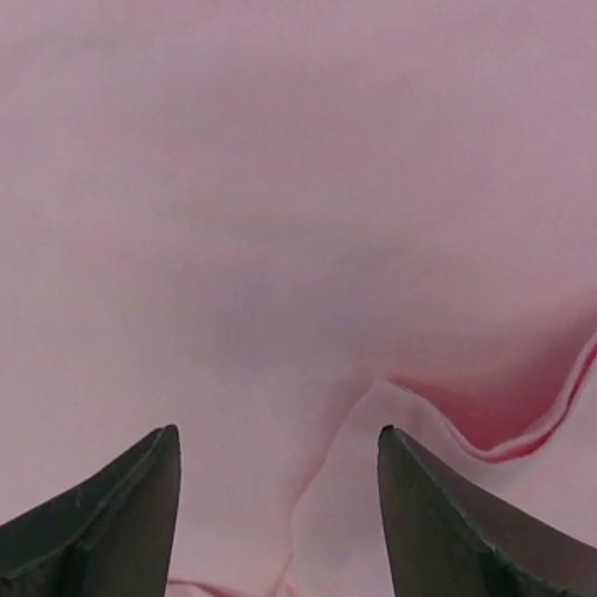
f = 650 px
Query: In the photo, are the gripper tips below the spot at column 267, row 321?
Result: yes
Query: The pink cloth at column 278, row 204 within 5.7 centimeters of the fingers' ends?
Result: no
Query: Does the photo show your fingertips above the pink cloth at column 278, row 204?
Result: no
